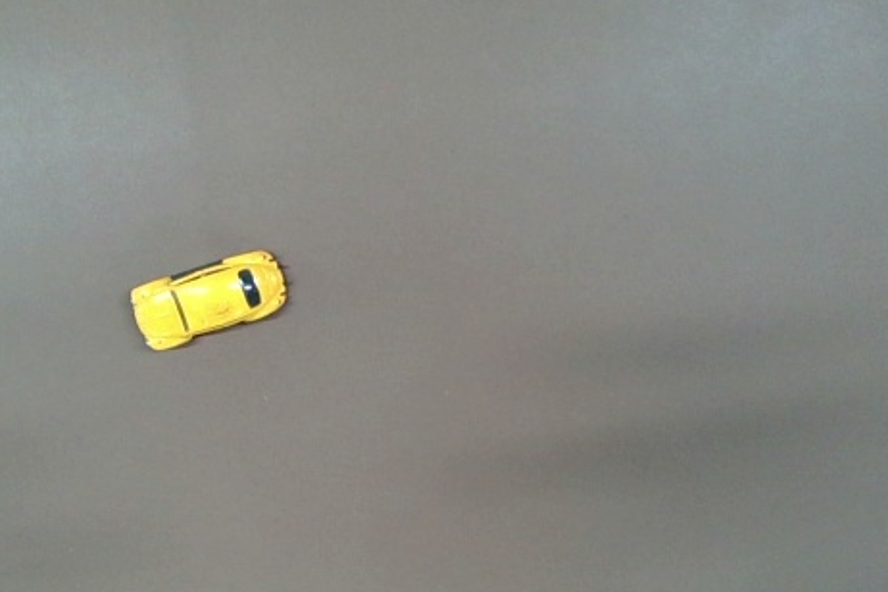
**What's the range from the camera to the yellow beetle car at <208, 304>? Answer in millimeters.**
497 mm

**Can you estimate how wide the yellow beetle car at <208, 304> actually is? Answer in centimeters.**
4.4 cm

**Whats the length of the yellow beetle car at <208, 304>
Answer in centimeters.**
10.7 cm

